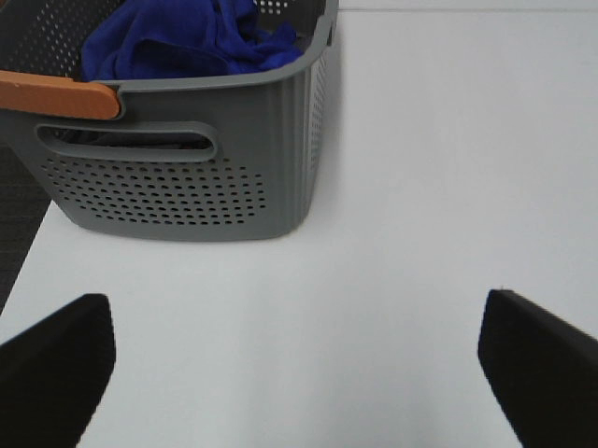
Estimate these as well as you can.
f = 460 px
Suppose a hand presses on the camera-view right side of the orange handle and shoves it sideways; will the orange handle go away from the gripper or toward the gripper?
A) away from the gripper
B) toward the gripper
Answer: A) away from the gripper
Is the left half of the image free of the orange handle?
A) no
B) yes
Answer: A) no
